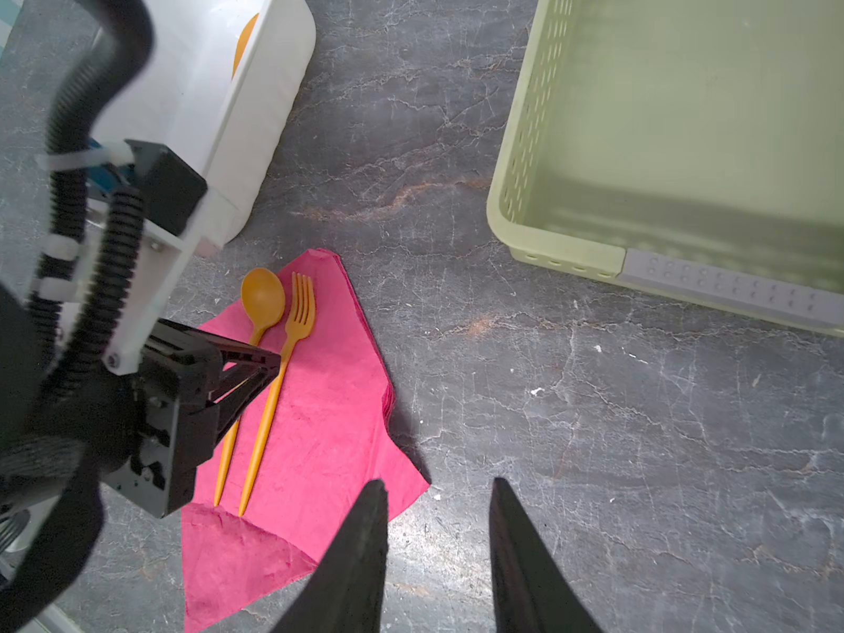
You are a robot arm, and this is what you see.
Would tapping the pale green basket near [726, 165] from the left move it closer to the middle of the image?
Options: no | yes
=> no
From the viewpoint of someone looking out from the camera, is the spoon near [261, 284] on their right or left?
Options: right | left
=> left
